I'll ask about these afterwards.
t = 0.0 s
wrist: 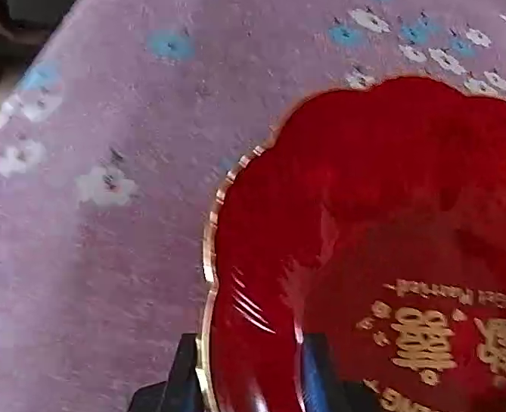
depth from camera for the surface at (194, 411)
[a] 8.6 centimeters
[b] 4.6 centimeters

[a] 8.6 centimeters

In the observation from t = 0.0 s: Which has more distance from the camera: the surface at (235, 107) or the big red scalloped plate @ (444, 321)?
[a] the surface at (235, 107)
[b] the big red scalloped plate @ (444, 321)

[a] the surface at (235, 107)

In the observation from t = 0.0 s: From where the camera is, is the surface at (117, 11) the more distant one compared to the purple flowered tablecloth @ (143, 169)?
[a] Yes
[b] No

[a] Yes

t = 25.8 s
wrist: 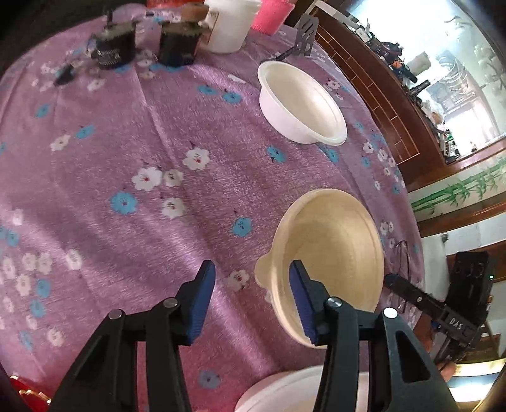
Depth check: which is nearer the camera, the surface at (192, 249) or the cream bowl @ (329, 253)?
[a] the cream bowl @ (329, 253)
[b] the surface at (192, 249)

[b] the surface at (192, 249)

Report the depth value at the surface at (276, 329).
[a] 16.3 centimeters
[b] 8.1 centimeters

[a] 16.3 centimeters

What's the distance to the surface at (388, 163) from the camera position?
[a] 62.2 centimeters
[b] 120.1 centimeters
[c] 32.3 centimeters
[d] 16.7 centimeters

[c] 32.3 centimeters

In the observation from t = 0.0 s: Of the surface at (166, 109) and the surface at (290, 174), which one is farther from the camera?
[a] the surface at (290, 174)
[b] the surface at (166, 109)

[b] the surface at (166, 109)

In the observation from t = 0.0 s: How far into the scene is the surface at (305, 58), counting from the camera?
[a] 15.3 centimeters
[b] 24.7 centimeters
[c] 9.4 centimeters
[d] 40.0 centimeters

[b] 24.7 centimeters

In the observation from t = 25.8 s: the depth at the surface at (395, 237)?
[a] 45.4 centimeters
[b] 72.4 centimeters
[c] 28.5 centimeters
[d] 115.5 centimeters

[c] 28.5 centimeters

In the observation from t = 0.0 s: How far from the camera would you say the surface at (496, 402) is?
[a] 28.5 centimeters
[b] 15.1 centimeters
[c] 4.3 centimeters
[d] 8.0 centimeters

[b] 15.1 centimeters

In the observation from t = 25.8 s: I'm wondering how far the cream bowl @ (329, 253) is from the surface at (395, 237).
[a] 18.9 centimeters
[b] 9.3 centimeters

[a] 18.9 centimeters

